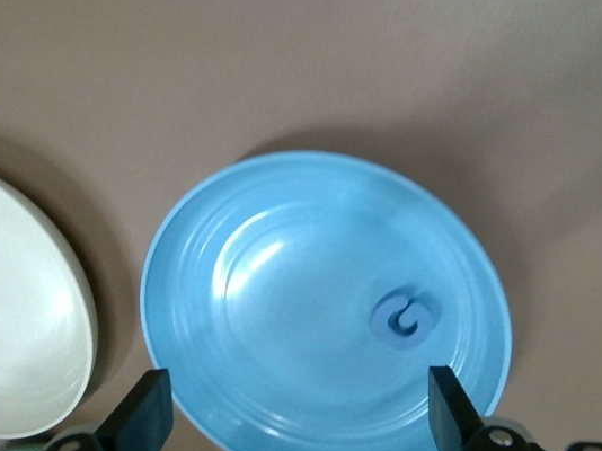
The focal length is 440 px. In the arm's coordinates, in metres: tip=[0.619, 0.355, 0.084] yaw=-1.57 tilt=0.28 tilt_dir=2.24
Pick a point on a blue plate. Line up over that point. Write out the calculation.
Blue plate: pixel (284, 282)
Going straight down, the gripper lands at: (343, 279)
Error right in the image ≈ -0.034 m
Error up in the image ≈ -0.005 m
Image right, in the arm's axes = (cos(yaw), sin(yaw)) = (cos(-1.57), sin(-1.57)) = (0.001, -1.000)
Image up, in the arm's axes = (-sin(yaw), cos(yaw)) = (1.000, 0.001)
Move = error right × image right + error up × image up = -0.034 × (0.001, -1.000) + (-0.005) × (1.000, 0.001) = (-0.005, 0.034) m
Target = tip + move = (0.619, 0.355) + (-0.005, 0.034) = (0.614, 0.389) m
Length of the move = √((-0.005)² + 0.034²) = 0.034 m
Already lined up (within 0.02 m)? 0.034 ≥ 0.02, so no
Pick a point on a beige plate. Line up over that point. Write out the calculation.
Beige plate: pixel (11, 316)
Going straight down, the gripper lands at: (343, 279)
Error right in the image ≈ -0.232 m
Error up in the image ≈ -0.046 m
Image right, in the arm's axes = (cos(yaw), sin(yaw)) = (cos(-1.57), sin(-1.57)) = (0.001, -1.000)
Image up, in the arm's axes = (-sin(yaw), cos(yaw)) = (1.000, 0.001)
Move = error right × image right + error up × image up = -0.232 × (0.001, -1.000) + (-0.046) × (1.000, 0.001) = (-0.046, 0.232) m
Target = tip + move = (0.619, 0.355) + (-0.046, 0.232) = (0.573, 0.587) m
Length of the move = √((-0.046)² + 0.232²) = 0.237 m
Already lined up (within 0.02 m)? 0.237 ≥ 0.02, so no
